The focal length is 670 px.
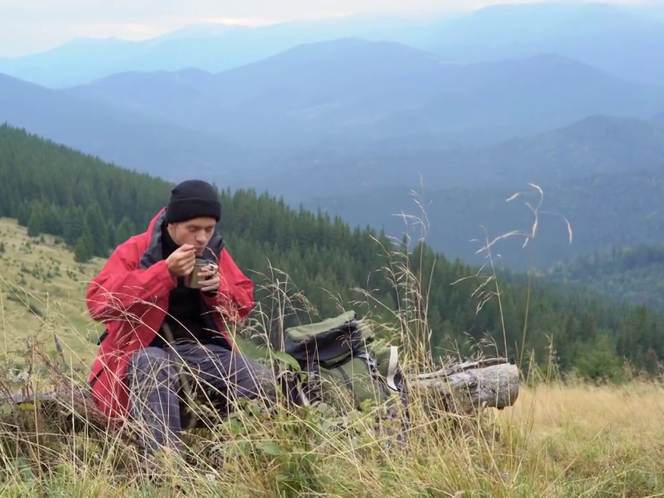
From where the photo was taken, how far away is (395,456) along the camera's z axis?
2.16 metres

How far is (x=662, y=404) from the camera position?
6.28 meters

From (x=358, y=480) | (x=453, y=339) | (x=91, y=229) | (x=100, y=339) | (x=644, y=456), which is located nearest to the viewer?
(x=358, y=480)

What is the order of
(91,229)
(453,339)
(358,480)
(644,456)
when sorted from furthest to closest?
(91,229), (453,339), (644,456), (358,480)

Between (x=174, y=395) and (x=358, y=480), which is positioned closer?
(x=358, y=480)

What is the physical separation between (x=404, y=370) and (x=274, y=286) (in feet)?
2.30

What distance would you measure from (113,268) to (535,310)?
53612mm

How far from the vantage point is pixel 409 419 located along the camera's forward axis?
2496 mm

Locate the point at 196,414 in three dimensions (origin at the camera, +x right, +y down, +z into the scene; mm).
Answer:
(-574, 704, 2882)

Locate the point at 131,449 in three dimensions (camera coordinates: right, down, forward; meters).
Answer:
(-0.77, 0.77, 2.61)

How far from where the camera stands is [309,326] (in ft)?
11.0

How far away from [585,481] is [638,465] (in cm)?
37

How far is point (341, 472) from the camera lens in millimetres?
2104

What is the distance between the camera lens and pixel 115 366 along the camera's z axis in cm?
308

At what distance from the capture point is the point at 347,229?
2913 inches

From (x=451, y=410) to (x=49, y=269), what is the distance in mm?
54712

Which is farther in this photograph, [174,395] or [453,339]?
[453,339]

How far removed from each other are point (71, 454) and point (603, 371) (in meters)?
20.8

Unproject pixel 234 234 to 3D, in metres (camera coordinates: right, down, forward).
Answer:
(-10.51, -1.52, 72.91)

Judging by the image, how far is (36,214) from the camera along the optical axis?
7070 cm

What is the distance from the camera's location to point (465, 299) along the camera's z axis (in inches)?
2202

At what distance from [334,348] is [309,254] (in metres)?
60.4

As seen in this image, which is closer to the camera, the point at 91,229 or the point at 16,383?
the point at 16,383
